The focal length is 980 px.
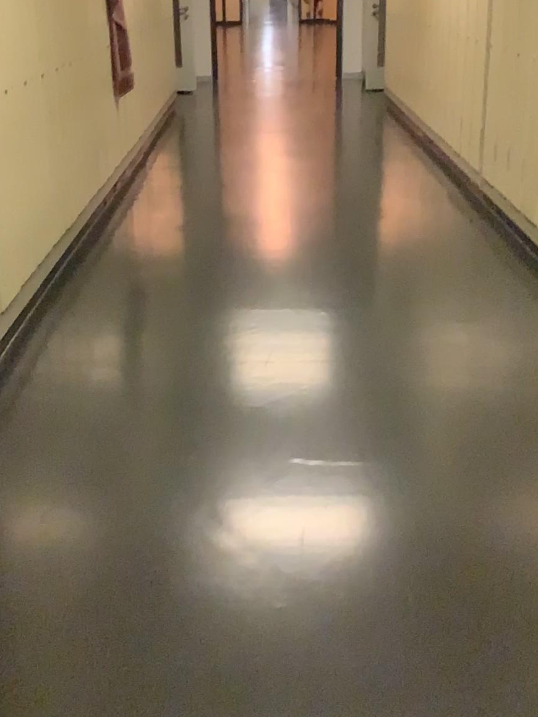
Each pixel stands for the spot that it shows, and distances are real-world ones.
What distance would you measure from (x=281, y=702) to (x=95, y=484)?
1042 mm

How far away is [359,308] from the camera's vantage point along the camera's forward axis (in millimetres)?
4183

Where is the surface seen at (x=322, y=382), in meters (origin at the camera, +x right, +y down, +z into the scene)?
(0.19, 0.08, 3.49)

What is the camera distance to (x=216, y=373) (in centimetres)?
358

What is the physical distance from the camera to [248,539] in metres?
2.58

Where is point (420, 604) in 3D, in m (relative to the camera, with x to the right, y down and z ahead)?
(0.35, 0.57, 2.31)

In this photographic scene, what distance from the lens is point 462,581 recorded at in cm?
239

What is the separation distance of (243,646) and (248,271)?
2.73m

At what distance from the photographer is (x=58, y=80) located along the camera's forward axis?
183 inches

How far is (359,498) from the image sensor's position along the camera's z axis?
2.76m

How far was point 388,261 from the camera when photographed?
479cm

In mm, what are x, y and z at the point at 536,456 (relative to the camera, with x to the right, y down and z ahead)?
(796, 290, 2970)

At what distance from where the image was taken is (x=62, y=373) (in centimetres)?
361

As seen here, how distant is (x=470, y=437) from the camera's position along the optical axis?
10.1ft
